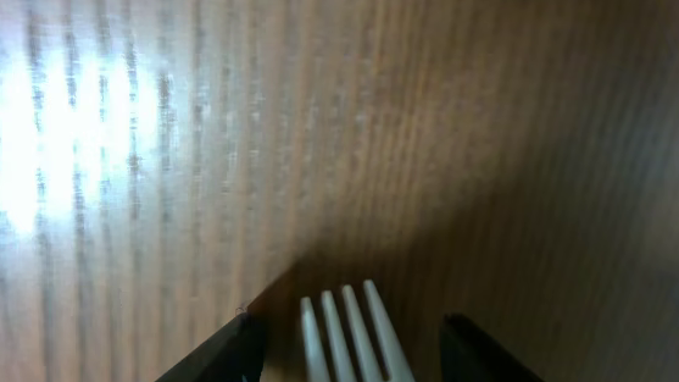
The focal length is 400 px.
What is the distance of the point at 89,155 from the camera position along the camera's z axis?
82 millimetres

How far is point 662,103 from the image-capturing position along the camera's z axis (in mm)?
92

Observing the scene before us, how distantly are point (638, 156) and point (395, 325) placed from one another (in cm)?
7.3

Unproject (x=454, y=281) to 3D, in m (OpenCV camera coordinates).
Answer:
(0.029, 0.023, 0.099)

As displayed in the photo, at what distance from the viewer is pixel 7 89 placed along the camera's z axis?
7.7cm

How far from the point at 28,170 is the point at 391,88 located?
0.08 m

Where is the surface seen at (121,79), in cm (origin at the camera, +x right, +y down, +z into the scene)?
(-4.3, -2.2, 7.9)

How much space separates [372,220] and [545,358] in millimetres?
66

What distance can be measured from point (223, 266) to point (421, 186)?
1.94 inches

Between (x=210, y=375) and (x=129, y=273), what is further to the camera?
(x=129, y=273)

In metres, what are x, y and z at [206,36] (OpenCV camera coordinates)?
(-0.026, -0.030, 0.078)

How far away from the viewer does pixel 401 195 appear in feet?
0.30

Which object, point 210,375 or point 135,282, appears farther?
point 135,282

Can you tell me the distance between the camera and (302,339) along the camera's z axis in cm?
9.9

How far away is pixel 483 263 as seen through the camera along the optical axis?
0.322 feet

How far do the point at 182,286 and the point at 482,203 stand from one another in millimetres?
73

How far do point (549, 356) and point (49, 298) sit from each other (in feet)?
0.42

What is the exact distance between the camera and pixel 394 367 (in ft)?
0.30

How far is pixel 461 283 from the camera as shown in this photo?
0.325 feet

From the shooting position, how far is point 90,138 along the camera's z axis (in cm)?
8.1
